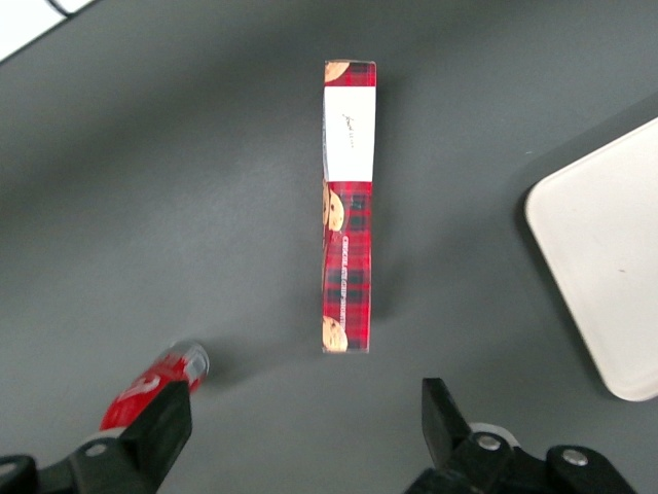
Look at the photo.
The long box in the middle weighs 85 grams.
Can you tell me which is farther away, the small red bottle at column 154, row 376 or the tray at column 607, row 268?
The tray

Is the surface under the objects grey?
Yes, the surface is grey.

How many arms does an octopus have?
Eight arms

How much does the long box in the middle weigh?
It weighs 85 grams.

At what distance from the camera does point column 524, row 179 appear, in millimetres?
Approx. 403 millimeters

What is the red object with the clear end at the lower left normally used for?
It looks like a bottle, which is normally used for holding a drink.

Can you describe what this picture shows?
A long red plaid box with cookie pictures lies on a grey surface, with a red bottle-like object at the lower left, part of a white tray-like object at the right and black gripper fingers along the bottom edge.

